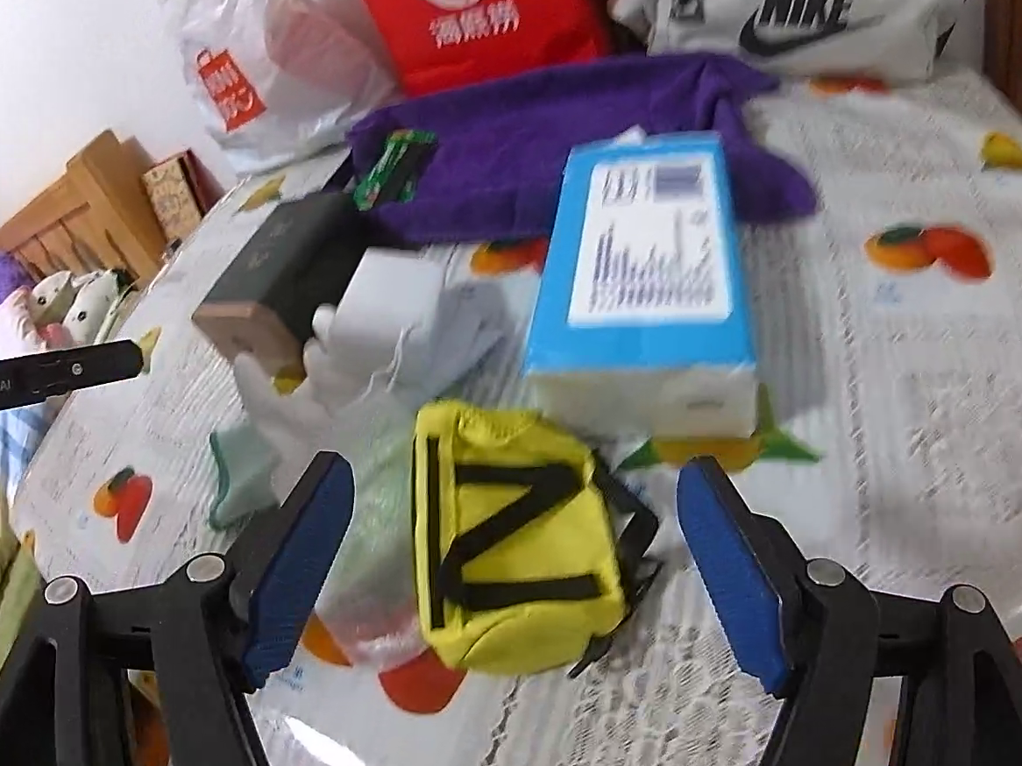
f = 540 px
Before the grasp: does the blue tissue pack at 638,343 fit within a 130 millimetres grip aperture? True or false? true
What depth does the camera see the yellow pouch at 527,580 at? about 180 millimetres
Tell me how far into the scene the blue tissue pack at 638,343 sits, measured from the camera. about 197 millimetres
